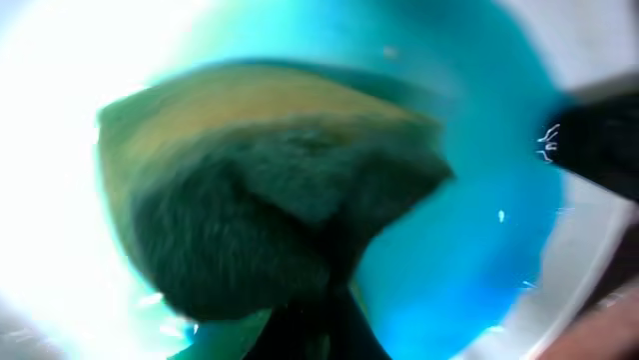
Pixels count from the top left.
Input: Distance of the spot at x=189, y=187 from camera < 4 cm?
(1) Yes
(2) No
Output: 2
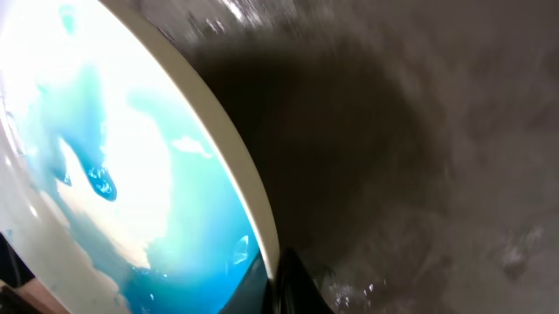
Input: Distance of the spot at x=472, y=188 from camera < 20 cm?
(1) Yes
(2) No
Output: 1
